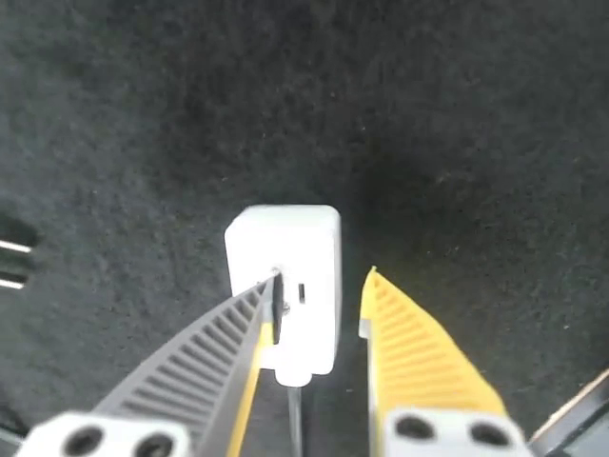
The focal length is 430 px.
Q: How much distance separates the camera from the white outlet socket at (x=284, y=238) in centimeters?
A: Looking through the camera, the white outlet socket at (x=284, y=238) is about 12.3cm away.
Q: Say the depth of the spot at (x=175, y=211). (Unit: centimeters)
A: The spot at (x=175, y=211) is at a depth of 13.2cm.
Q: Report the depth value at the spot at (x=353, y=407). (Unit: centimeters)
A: Measured from the camera, the spot at (x=353, y=407) is 17.2cm away.
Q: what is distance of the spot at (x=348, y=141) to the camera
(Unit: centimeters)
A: From the viewpoint of this photo, the spot at (x=348, y=141) is 12.0cm away.
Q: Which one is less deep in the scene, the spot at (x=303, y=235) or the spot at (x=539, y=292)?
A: Of the spot at (x=539, y=292) and the spot at (x=303, y=235), the one nearer the lens is the spot at (x=303, y=235).
